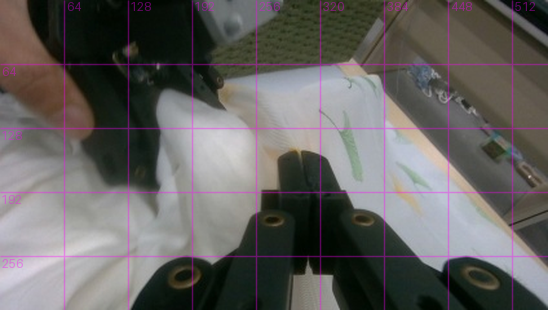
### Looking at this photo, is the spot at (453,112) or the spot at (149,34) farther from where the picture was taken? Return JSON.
{"result": "spot at (453,112)"}

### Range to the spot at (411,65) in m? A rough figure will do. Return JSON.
{"result_m": 2.0}

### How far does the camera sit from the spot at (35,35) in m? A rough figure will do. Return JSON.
{"result_m": 0.1}

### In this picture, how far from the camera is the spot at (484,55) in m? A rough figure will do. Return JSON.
{"result_m": 1.3}

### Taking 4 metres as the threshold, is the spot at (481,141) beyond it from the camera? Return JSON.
{"result": false}

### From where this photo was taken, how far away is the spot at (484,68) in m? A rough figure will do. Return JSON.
{"result_m": 1.3}

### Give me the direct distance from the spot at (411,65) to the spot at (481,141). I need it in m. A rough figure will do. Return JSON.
{"result_m": 0.7}

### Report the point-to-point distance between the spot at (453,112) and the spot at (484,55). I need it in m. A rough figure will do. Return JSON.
{"result_m": 0.7}

